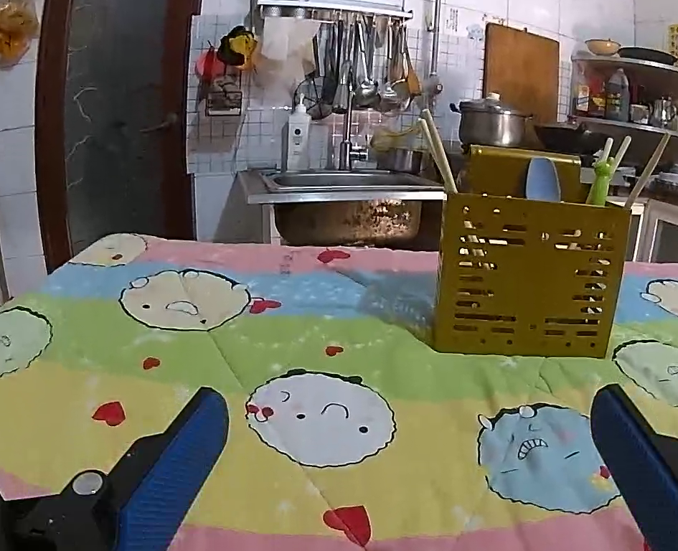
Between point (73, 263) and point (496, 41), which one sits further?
point (496, 41)

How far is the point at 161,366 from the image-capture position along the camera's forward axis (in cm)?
30.9

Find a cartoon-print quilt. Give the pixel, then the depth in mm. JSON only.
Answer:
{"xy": [336, 421], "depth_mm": 264}

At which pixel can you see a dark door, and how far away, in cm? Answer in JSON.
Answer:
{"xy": [120, 77], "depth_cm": 138.4}

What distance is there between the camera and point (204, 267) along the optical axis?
1.690 feet

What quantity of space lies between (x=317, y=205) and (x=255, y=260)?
0.706 m

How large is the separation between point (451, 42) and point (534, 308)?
1.678 meters

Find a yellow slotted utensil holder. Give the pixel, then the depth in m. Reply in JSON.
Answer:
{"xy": [527, 279], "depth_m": 0.320}

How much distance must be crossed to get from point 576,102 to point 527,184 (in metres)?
1.949

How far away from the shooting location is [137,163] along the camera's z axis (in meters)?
1.507

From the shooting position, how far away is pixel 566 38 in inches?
69.44

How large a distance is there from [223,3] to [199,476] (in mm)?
1699

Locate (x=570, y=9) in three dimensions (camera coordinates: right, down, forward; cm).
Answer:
(111.8, -135.8, 171.8)

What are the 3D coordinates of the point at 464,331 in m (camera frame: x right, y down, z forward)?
(0.099, 0.045, 0.342)

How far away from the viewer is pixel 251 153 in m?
1.592

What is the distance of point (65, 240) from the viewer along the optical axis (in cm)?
150.7

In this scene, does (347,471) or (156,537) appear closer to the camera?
(156,537)

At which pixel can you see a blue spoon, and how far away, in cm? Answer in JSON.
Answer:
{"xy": [544, 179], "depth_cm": 35.7}

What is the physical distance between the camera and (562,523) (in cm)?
17.2

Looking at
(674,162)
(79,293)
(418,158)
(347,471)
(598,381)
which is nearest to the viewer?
(347,471)

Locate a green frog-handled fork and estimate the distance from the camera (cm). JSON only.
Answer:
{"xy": [601, 181], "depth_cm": 33.6}

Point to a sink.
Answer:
(346, 184)

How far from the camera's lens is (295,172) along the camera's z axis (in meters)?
1.541
